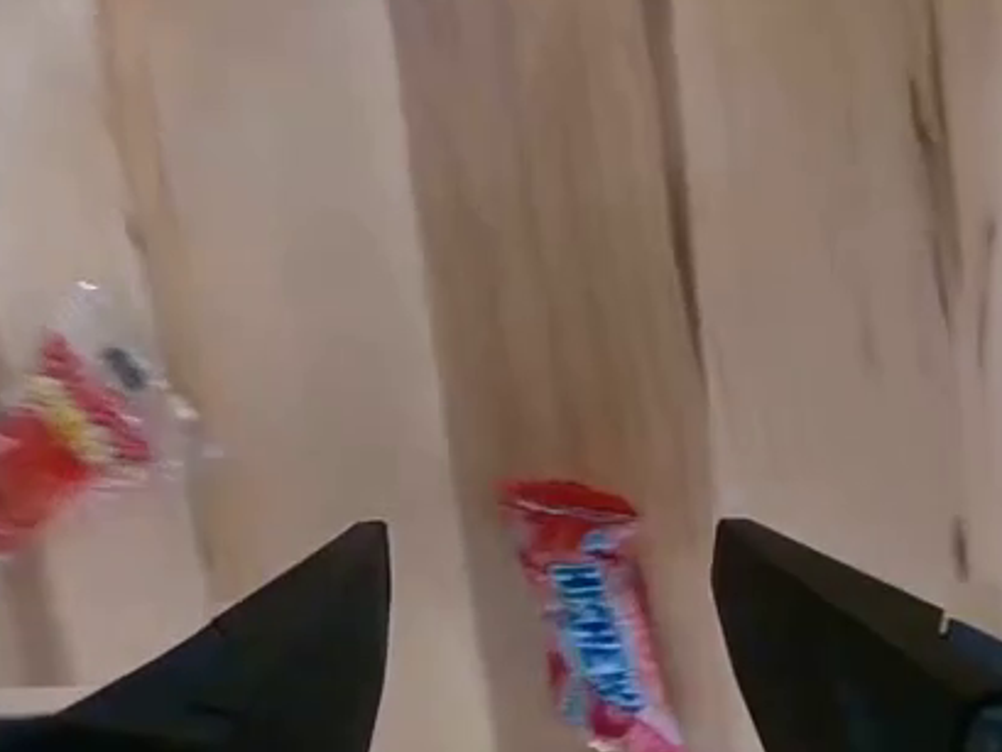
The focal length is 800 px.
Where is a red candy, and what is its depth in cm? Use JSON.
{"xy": [598, 625], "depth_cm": 14.1}
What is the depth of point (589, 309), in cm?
13.1
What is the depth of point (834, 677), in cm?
7.7
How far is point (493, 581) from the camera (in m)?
0.143
